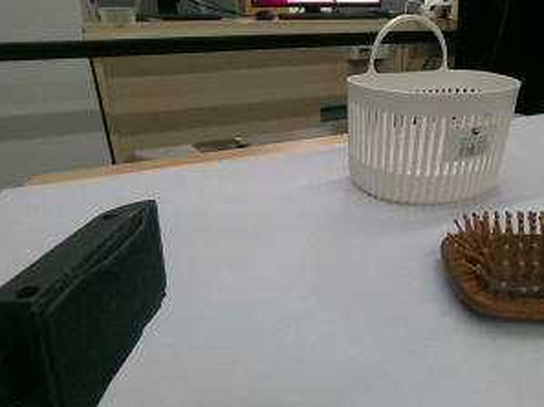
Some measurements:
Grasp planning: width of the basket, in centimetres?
14.3 centimetres

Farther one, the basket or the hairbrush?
The basket

